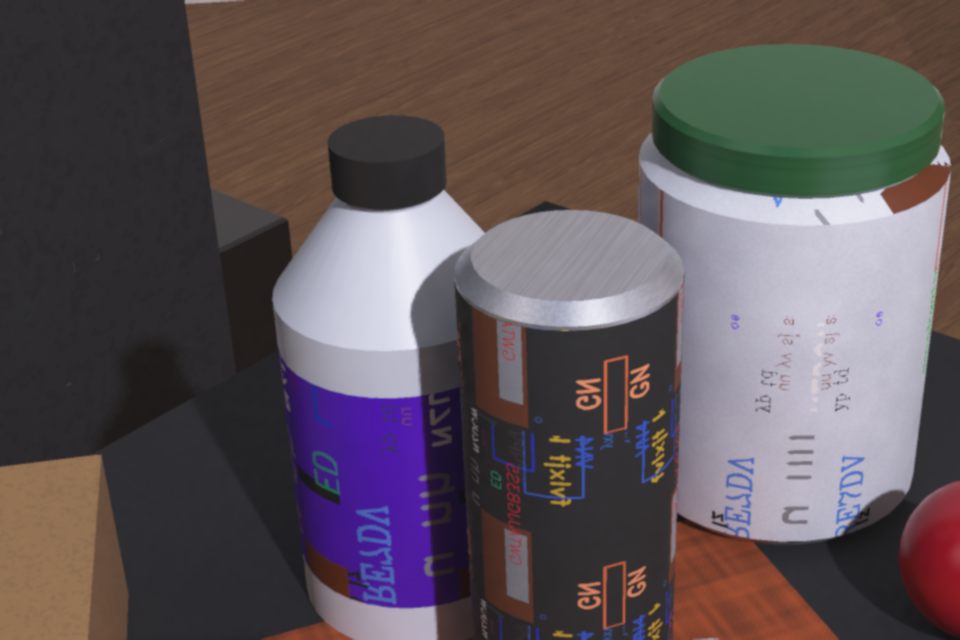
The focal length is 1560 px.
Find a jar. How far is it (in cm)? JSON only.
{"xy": [798, 281], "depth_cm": 42.3}
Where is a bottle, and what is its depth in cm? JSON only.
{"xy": [380, 388], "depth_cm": 39.8}
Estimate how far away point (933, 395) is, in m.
0.544
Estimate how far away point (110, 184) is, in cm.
82.6
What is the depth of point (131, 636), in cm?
45.1
